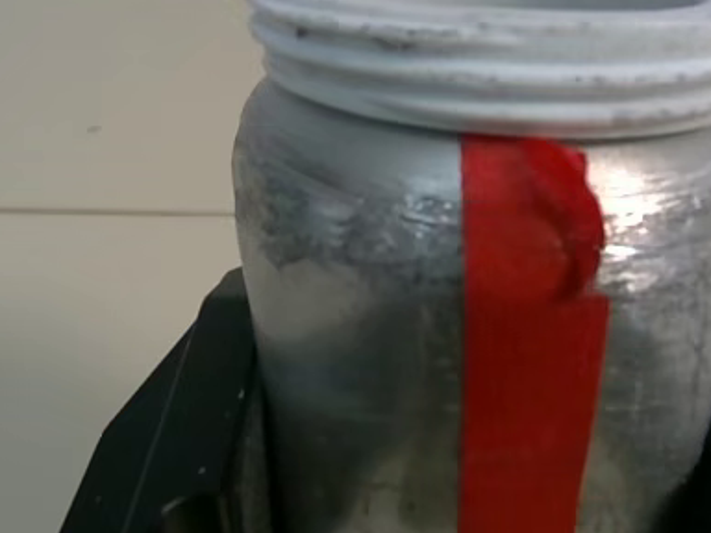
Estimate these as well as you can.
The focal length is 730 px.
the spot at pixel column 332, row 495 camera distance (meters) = 0.064
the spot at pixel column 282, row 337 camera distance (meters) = 0.062
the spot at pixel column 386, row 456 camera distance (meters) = 0.060
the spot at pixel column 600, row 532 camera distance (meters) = 0.061
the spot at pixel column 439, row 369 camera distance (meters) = 0.056
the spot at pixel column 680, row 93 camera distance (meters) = 0.053
